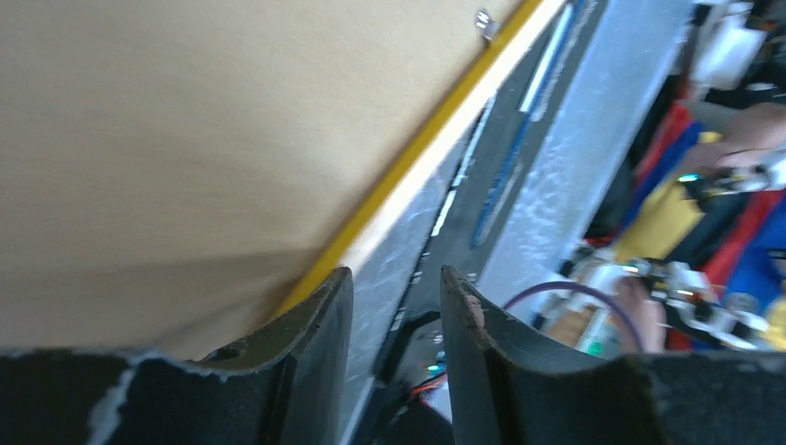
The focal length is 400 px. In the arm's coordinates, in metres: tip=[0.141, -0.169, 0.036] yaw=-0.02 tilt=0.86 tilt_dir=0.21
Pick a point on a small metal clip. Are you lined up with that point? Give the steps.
Small metal clip: at (489, 27)
Spot straight below the gripper: (330, 232)
Gap right in the image ≈ 0.109 m
Gap up in the image ≈ 0.059 m
Image right, in the arm's axes = (cos(yaw), sin(yaw)) = (cos(-0.02), sin(-0.02)) = (1.000, -0.020)
Image up, in the arm's axes = (-sin(yaw), cos(yaw)) = (0.020, 1.000)
Move = gap right · image right + gap up · image up = 0.109 · (1.000, -0.020) + 0.059 · (0.020, 1.000) = (0.110, 0.057) m
New position = tip + move = (0.141, -0.169) + (0.110, 0.057) = (0.251, -0.112) m
Length of the move = √(0.110² + 0.057²) = 0.124 m
Lined up (within 0.02 m)? 0.124 ≥ 0.02, so no
